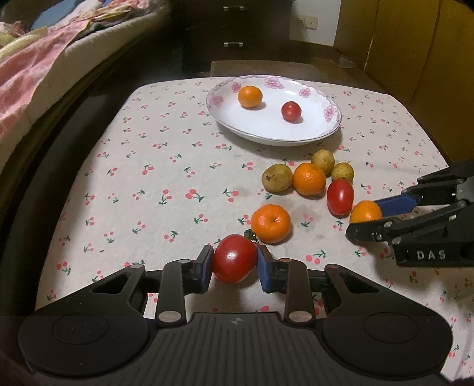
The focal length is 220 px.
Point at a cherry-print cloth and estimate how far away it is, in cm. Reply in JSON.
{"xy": [166, 183], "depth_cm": 22.8}
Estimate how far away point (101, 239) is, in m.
0.185
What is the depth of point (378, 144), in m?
0.282
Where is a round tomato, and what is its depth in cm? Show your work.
Position in the image: (234, 260)
Edge pixels: (221, 281), (246, 238)
Apparent size = sqrt((246 - 221)^2 + (281 - 238)^2) = 50 px
True size: about 3.4 cm
Depth = focal length * true size / apparent size = 220 * 3.4 / 50 = 15.0 cm
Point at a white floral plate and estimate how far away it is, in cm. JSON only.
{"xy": [262, 123], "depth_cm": 28.7}
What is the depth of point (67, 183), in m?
0.226
